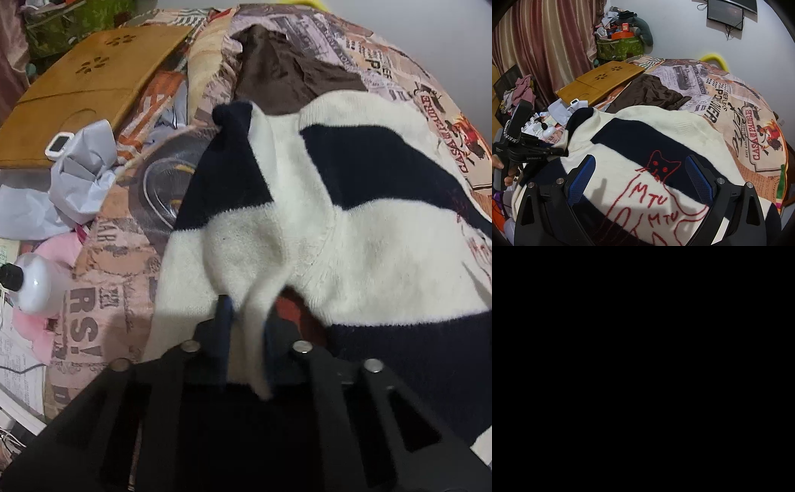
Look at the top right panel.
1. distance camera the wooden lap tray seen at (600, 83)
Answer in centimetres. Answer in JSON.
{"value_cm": 60}
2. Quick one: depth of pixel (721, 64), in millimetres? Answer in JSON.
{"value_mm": 959}
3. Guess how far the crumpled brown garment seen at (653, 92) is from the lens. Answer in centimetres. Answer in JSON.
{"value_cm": 40}
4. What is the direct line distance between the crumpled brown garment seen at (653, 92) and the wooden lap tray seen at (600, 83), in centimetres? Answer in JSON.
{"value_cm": 36}
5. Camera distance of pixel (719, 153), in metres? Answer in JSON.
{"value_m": 0.23}
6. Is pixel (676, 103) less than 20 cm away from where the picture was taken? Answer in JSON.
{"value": false}
